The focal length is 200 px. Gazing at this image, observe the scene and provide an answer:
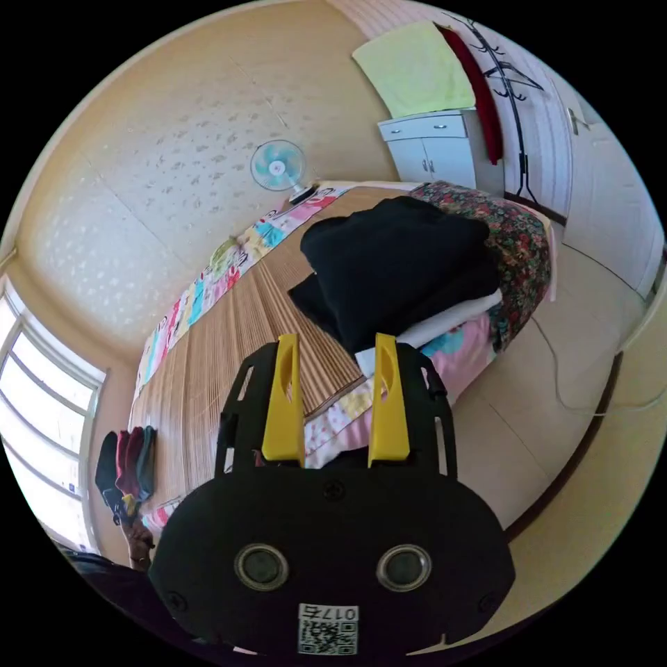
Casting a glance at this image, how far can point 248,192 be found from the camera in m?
1.180

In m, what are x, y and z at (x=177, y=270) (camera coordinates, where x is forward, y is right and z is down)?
(1.289, -1.350, -0.604)

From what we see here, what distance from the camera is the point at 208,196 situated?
1.059 m

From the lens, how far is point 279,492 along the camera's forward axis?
0.143 ft

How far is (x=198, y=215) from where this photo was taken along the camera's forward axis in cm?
111.3

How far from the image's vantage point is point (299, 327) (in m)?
0.497

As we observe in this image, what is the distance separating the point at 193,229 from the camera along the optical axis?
116.4 cm

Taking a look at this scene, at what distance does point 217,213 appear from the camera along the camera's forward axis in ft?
3.878

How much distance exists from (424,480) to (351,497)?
2.2 centimetres

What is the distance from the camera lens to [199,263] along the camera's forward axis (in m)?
1.352

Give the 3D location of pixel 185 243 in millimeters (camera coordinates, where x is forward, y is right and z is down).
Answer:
(1195, -1219, -793)

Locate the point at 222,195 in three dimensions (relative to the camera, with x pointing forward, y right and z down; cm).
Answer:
(110.9, -86.6, -112.0)

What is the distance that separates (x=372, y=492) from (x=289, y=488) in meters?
0.023

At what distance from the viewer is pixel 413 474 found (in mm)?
47
